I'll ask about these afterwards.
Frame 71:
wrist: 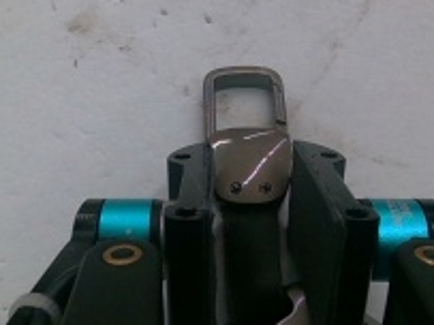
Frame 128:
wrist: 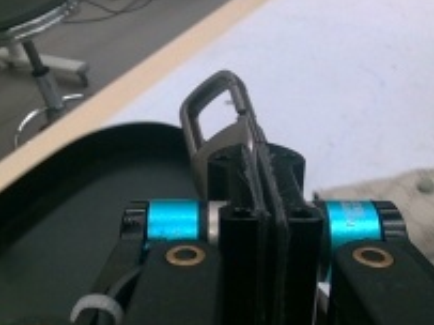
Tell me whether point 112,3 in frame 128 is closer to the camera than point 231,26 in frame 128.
no
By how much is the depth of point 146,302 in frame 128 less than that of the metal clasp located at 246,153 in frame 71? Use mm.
39 mm
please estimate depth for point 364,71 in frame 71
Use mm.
approximately 135 mm
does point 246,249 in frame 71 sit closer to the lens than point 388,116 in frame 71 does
yes
